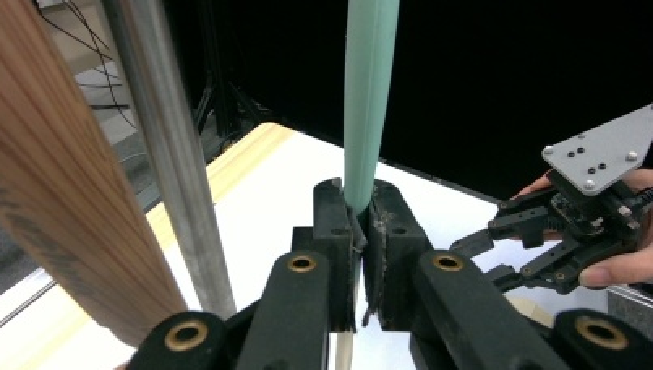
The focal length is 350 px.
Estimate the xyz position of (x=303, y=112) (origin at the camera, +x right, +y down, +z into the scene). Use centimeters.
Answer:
(-9.5, -30.2, 147.1)

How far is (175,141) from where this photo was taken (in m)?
0.118

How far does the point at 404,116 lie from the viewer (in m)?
1.263

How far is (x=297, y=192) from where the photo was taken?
1.754 ft

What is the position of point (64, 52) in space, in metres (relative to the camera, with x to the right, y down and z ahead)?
(-1.021, -0.514, 1.346)

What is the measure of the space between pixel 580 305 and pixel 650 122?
11.35 inches

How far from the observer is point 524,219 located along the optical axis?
0.301 metres

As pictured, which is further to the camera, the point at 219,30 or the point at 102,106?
the point at 102,106

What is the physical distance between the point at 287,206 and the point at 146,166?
1257mm

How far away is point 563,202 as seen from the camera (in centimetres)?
28.3

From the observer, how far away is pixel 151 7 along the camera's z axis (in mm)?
90

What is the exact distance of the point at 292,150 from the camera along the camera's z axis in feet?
1.988

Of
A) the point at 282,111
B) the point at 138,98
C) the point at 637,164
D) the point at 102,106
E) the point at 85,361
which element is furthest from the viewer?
the point at 102,106

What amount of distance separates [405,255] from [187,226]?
0.103 metres

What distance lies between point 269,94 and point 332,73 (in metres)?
0.336

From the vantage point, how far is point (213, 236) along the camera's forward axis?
0.523 ft

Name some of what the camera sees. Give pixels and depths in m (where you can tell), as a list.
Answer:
- teal handle (370, 85): 0.075 m
- wooden handle (46, 190)
